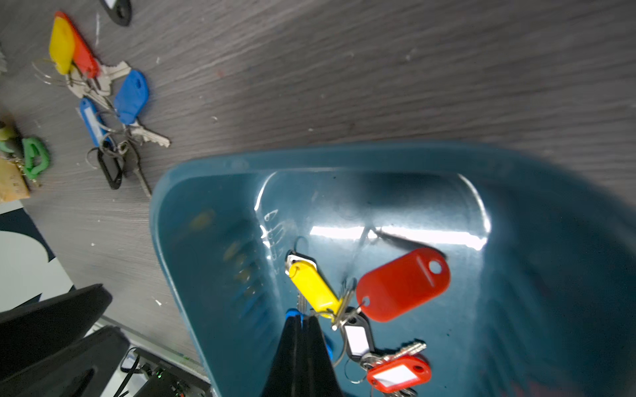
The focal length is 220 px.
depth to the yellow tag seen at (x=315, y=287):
16 cm
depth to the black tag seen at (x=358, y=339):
17 cm
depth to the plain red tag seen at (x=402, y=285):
12 cm
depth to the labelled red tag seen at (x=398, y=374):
16 cm
